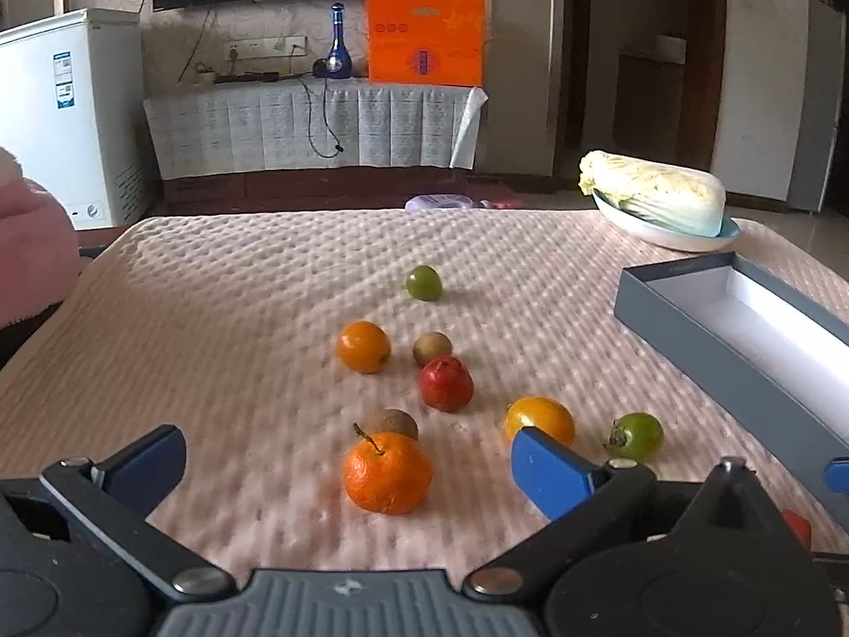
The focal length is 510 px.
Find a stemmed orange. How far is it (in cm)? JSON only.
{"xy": [388, 472], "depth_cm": 21.2}
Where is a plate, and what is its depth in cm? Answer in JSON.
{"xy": [652, 230], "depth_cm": 47.5}
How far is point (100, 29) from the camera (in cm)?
136.5
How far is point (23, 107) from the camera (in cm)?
135.7
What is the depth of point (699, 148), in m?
2.184
